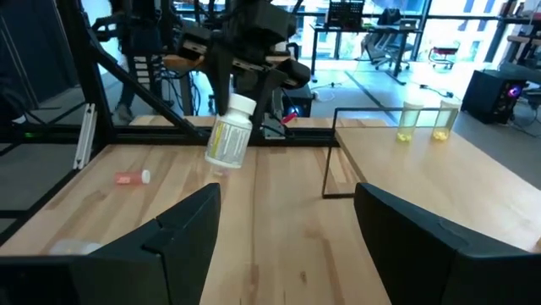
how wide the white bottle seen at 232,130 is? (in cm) 4.9 cm.
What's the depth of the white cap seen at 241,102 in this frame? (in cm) 34.7 cm.
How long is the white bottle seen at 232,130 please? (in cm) 9.3 cm.
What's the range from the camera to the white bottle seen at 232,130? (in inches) 13.6 in.
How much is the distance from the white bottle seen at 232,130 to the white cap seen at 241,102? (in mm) 36 mm.
